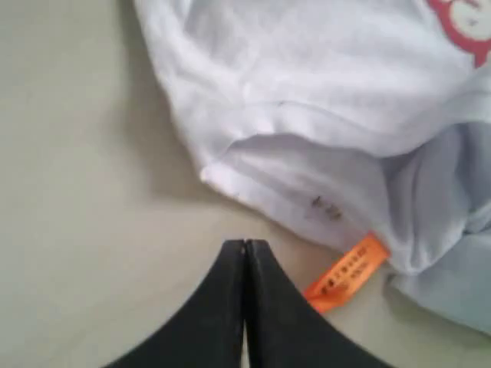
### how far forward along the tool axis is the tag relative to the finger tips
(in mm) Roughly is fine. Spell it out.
thirty-seven millimetres

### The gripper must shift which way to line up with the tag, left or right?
right

